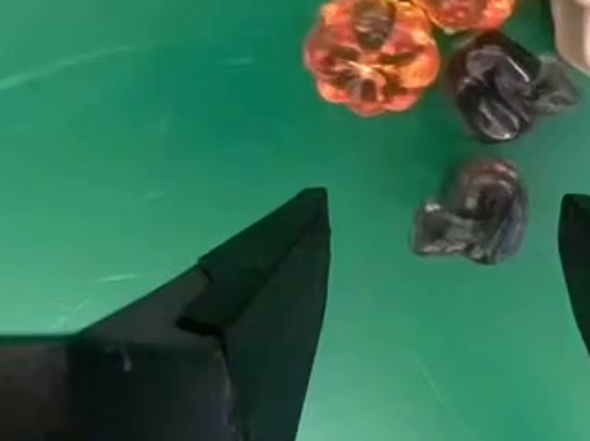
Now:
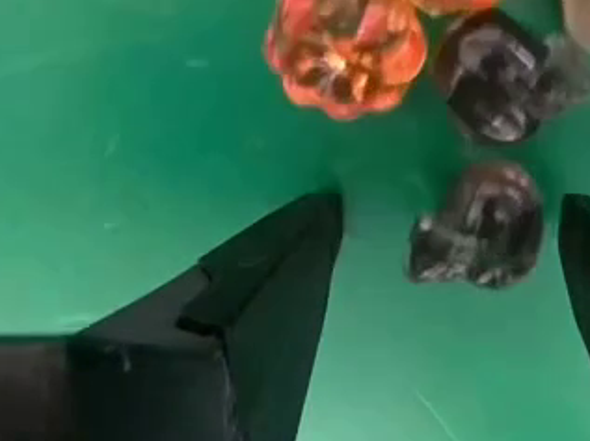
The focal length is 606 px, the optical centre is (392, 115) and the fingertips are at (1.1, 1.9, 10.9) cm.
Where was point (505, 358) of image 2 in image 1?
[495, 325]
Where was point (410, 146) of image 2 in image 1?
[419, 139]
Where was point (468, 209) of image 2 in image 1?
[465, 195]
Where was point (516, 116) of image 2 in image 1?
[512, 119]
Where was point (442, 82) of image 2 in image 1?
[450, 88]
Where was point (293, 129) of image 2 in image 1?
[319, 121]
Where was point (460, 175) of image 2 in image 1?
[460, 166]
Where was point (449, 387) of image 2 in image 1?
[444, 350]
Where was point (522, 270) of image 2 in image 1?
[512, 248]
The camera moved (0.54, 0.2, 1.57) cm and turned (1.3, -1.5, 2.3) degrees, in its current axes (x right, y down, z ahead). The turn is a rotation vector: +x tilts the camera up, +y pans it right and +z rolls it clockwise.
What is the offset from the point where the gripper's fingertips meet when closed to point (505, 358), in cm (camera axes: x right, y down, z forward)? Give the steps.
Match in image 1: (495, 325)
Lens distortion: small
Without the rotation = (495, 325) rotated by (-1.3, 1.5, -2.3) degrees = (521, 337)
Parallax in y = 337 - 358 = -21 px
Pixels from centre = 337 - 115 = 222 px
Depth = (focal length · move down - pixels from centre · move ahead) / parallax = (606 · 0.2 - 222 · 1.57) / (-21) = (121.2 - 348.54) / (-21) = -227.34 / (-21) = 10.8 cm
Right of the camera = (x - centre x) · depth / focal length = (505 - 392) · 10.8 / 606 = 2.0 cm
Down from the camera = (y - centre y) · depth / focal length = (358 - 115) · 10.8 / 606 = 4.3 cm
Offset = (right, down, depth) - fingertips = (2.0, 4.3, 10.8) - (1.1, 1.9, 10.9) = (0.9, 2.4, -0.1) cm
Between the fingers? no
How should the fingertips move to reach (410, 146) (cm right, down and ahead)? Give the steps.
Match in image 1: (419, 139)
Lens distortion: small
Without the rotation = (419, 139) rotated by (-1.3, 1.5, -2.3) degrees = (436, 151)
Parallax in x = 436 - 410 = 26 px
Pixels from centre = 436 - 392 = 44 px
Depth = (focal length · move right - pixels from centre · move ahead) / parallax = (606 · 0.54 - 44 · 1.57) / 26 = (327.24 - 69.08) / 26 = 258.16 / 26 = 9.9 cm
Right of the camera = (x - centre x) · depth / focal length = (410 - 392) · 9.9 / 606 = 0.3 cm
Down from the camera = (y - centre y) · depth / focal length = (146 - 115) · 9.9 / 606 = 0.5 cm
Offset = (right, down, depth) - fingertips = (0.3, 0.5, 9.9) - (1.1, 1.9, 10.9) = (-0.8, -1.4, -1.0) cm
Between the fingers? maybe
